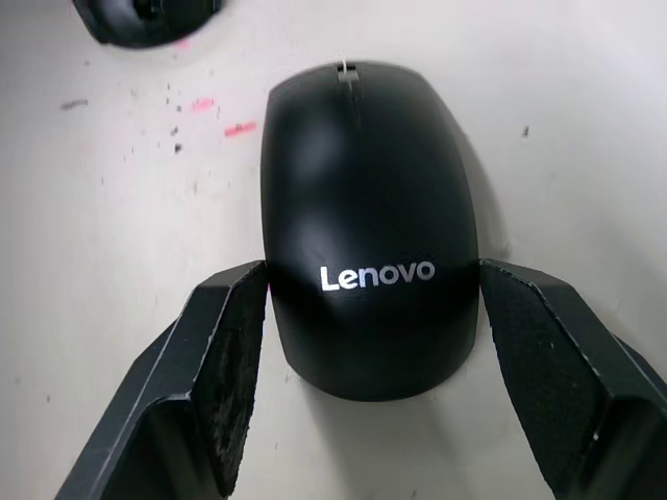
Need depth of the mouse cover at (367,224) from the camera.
9.8 cm.

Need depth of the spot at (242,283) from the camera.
8.5 cm.

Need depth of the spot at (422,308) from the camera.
9.5 cm.

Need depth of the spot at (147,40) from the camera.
15.8 cm.

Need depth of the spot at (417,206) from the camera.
10.1 cm.

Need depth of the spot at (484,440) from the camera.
9.2 cm.

